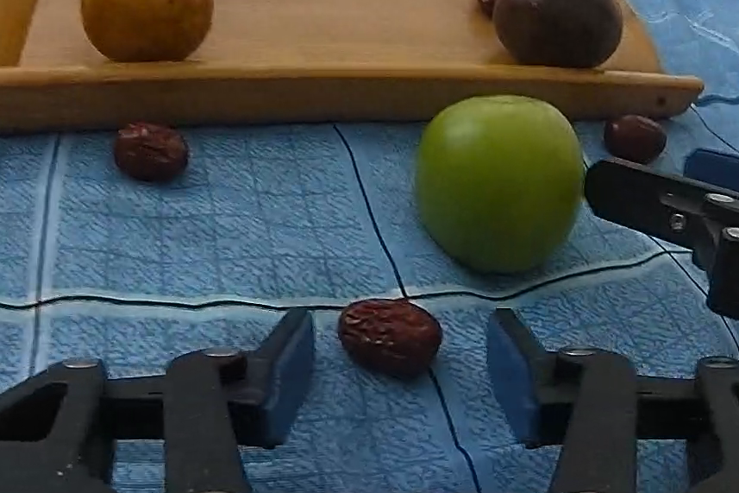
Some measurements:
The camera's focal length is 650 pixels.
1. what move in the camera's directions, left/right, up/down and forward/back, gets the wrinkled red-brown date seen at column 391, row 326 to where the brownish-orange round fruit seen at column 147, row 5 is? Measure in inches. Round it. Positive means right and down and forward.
(-3, -4, +2)
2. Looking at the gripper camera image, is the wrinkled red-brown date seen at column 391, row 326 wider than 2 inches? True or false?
False
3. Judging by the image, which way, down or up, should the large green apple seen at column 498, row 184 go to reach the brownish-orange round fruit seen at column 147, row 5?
up
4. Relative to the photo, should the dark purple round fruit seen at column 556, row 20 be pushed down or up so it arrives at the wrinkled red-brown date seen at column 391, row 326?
down
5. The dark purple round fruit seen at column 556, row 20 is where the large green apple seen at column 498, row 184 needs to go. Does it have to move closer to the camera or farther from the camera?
farther
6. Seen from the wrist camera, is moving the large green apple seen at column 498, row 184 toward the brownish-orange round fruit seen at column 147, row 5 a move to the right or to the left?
left
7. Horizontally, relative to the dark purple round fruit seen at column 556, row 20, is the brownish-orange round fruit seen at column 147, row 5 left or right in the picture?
left
